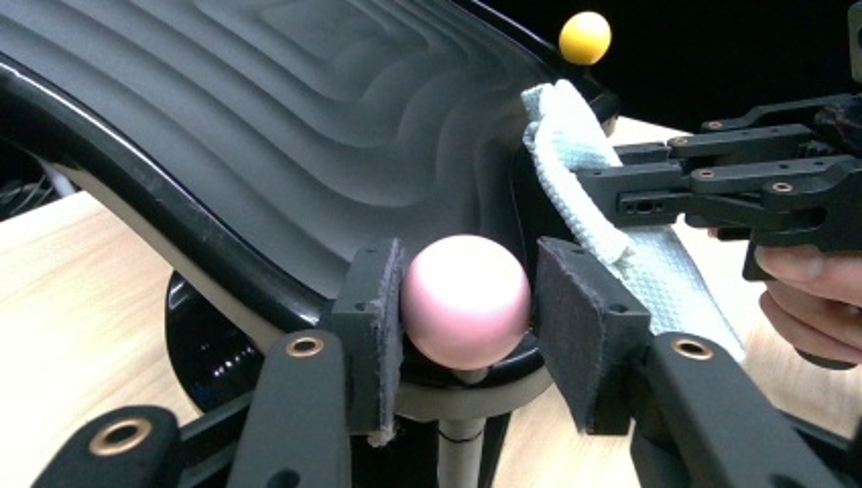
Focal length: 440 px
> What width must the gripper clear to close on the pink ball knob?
about 29 millimeters
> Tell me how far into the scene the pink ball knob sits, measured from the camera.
about 92 millimeters
